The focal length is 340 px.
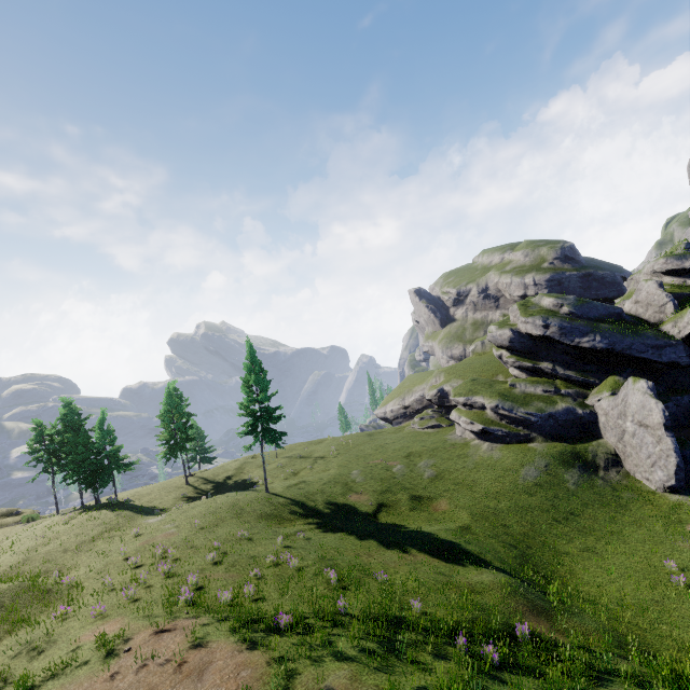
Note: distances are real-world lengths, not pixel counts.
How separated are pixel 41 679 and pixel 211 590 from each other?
675cm

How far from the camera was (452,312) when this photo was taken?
7662 cm

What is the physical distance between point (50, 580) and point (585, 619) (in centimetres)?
3181

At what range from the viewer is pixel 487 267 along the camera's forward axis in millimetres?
74750

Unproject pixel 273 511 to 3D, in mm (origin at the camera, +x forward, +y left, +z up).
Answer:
(29812, 6195, -14394)

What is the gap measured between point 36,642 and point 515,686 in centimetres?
1917

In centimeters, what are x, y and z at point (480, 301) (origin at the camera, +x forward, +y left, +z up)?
(7069, -2772, 895)

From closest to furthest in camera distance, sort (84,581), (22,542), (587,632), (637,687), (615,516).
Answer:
(637,687) < (587,632) < (84,581) < (615,516) < (22,542)

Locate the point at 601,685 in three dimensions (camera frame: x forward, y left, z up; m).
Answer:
(11.68, -8.67, -11.52)

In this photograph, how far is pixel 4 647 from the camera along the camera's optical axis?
619 inches

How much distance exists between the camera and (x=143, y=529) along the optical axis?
92.4ft

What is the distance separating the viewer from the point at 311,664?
11.0 meters

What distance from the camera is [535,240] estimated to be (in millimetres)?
69562

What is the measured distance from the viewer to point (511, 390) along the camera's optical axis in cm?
4025

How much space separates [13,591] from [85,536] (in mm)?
8881

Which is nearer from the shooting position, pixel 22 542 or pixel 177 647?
pixel 177 647

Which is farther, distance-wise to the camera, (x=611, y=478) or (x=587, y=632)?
(x=611, y=478)

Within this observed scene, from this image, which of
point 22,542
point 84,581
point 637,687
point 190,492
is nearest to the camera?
point 637,687

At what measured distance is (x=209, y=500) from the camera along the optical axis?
33.0 m

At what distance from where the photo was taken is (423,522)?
28.1 m

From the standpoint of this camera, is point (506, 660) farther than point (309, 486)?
No

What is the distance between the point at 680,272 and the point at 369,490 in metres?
41.9

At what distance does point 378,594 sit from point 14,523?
46.4 m
